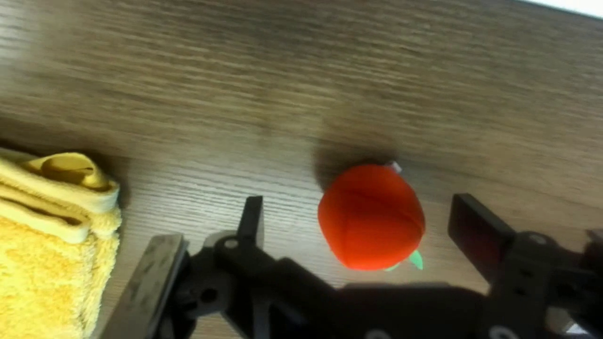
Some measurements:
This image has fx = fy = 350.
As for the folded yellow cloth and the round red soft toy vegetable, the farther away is the folded yellow cloth.
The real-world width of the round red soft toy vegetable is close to 4.8 cm.
